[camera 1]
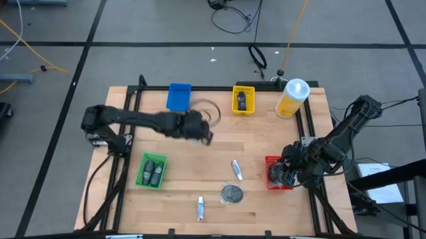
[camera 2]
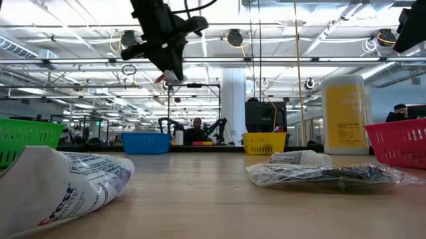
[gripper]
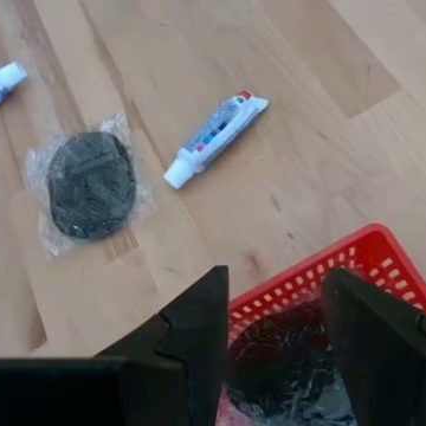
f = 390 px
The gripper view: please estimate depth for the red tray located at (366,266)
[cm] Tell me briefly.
Depth: 24.0 cm.
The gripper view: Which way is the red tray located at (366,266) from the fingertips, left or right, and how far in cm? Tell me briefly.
Best guess: 6.9 cm right.
